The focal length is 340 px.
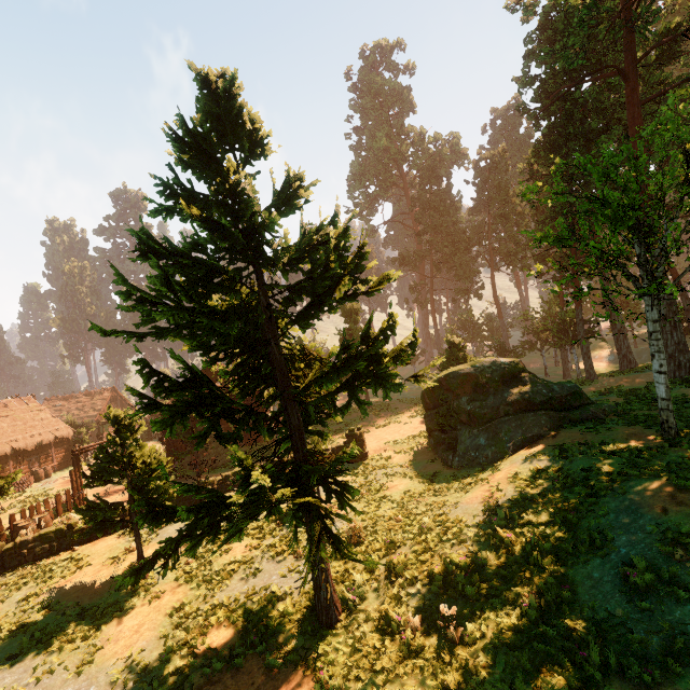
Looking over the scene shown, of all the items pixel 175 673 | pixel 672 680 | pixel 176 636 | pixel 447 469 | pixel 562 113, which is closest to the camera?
pixel 672 680

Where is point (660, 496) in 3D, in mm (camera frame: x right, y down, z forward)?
(8427, 4048, 9219)

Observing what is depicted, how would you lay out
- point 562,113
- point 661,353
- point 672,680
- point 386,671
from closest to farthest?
point 672,680 → point 386,671 → point 661,353 → point 562,113

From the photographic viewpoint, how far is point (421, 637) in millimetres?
7988

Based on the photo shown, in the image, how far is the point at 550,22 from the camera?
3039 cm

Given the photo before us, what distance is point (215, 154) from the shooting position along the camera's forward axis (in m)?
8.23

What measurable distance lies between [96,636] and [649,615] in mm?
13886

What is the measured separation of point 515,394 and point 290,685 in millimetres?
13774

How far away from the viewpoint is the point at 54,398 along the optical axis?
189ft

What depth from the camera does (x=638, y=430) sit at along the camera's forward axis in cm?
1295

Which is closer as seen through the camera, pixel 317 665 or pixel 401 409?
pixel 317 665

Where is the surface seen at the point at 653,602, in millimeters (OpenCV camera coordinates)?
(6127, 5101, 6844)

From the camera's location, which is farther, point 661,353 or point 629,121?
point 629,121

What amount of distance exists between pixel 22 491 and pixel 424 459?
3174cm

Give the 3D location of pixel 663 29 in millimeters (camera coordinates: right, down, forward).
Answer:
(20662, -20452, 22375)

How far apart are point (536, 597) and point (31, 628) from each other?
48.0ft

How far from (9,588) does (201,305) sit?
569 inches

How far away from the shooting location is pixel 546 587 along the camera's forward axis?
8.08 m

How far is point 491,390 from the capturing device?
17000 millimetres

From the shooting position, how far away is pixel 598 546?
27.9 feet

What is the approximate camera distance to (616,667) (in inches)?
239

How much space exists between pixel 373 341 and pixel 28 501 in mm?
30054

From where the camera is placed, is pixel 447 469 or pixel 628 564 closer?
pixel 628 564
